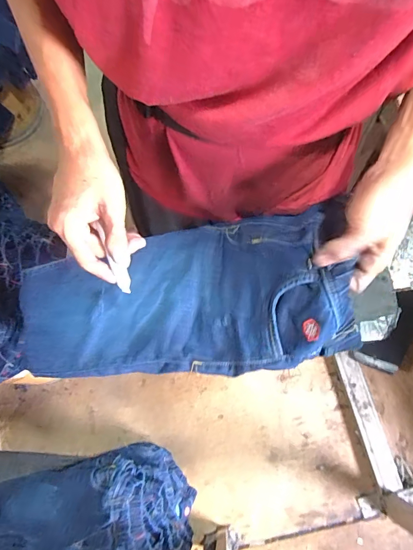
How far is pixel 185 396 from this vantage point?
4.326 feet

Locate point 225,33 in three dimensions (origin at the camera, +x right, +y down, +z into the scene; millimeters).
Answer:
(14, -163, 261)

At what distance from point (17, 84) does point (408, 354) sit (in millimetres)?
1805

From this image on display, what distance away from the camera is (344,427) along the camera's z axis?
3.974 ft

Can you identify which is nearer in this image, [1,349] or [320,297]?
[320,297]

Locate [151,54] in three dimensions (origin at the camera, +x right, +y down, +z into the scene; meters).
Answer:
(-0.041, -0.165, 0.290)

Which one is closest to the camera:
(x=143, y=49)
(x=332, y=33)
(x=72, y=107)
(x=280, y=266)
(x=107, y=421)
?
(x=332, y=33)

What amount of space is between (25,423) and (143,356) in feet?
3.849

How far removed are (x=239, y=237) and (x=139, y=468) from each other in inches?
35.02

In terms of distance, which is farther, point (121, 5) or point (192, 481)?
point (192, 481)

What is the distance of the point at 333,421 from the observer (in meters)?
1.223

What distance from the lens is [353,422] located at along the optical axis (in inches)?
47.43

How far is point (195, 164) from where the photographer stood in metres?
0.422

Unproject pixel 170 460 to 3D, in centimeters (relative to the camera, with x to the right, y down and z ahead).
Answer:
(-11.3, 61.3, 117.2)

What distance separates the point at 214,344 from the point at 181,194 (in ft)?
0.640

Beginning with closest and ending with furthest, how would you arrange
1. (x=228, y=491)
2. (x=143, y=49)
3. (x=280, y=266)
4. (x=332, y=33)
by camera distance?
(x=332, y=33), (x=143, y=49), (x=280, y=266), (x=228, y=491)

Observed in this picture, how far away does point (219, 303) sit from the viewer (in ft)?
1.505

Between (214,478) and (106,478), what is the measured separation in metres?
0.440

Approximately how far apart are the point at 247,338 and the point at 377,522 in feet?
3.638

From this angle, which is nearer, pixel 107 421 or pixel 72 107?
pixel 72 107

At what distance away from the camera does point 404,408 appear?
1.210 meters

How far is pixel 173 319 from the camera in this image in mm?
463

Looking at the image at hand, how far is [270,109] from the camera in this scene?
31.5cm
